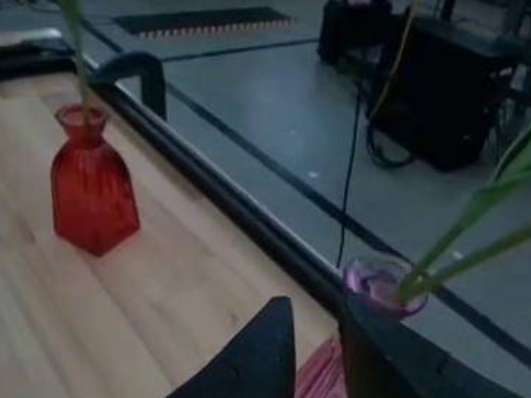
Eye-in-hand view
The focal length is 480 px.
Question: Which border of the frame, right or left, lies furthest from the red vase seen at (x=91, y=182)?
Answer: right

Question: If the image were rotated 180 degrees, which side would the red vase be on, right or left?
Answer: right

